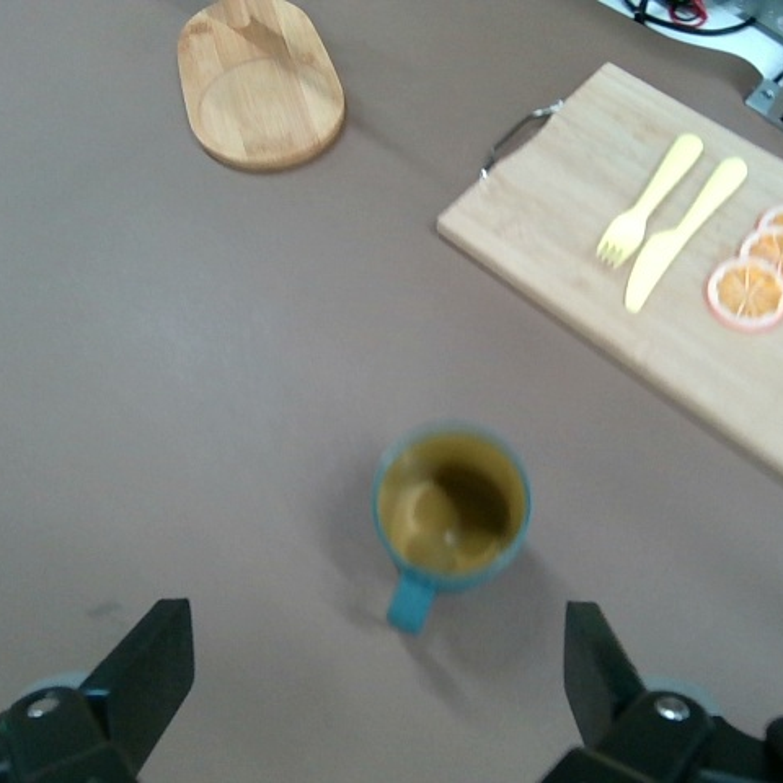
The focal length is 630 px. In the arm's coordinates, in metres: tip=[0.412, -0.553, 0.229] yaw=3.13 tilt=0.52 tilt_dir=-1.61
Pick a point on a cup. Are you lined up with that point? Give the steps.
Cup: pixel (457, 522)
Spot straight below the gripper: (400, 666)
Error right in the image: about 0.034 m
Error up in the image: about 0.070 m
Image right, in the arm's axes = (cos(yaw), sin(yaw)) = (cos(3.13), sin(3.13)) = (-1.000, 0.012)
Image up, in the arm's axes = (-sin(yaw), cos(yaw)) = (-0.012, -1.000)
Move = error right * image right + error up * image up = 0.034 * (-1.000, 0.012) + 0.070 * (-0.012, -1.000) = (-0.035, -0.070) m
New position = tip + move = (0.412, -0.553) + (-0.035, -0.070) = (0.377, -0.623) m
Distance to move = sqrt((-0.035)^2 + (-0.070)^2) = 0.078 m
Lined up (within 0.02 m)? 0.078 >= 0.02, so no
